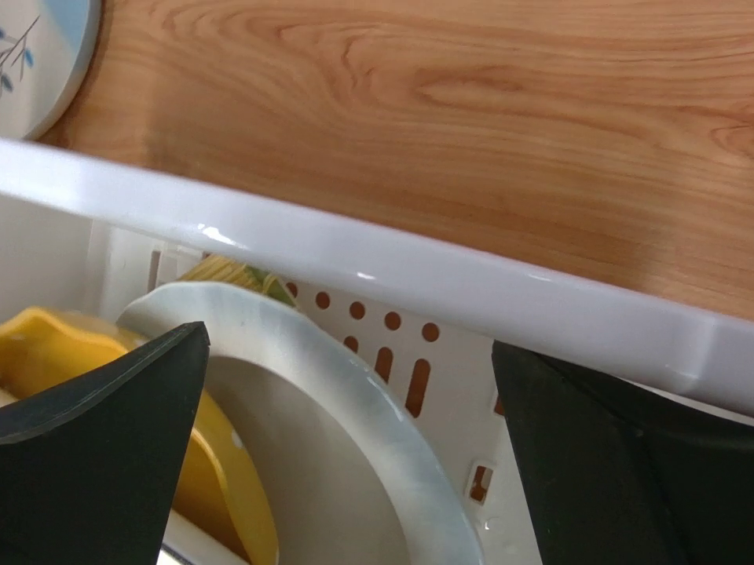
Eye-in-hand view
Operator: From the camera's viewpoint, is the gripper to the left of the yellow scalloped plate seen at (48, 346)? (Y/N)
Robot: N.
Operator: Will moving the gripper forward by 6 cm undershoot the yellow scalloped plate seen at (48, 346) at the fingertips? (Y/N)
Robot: N.
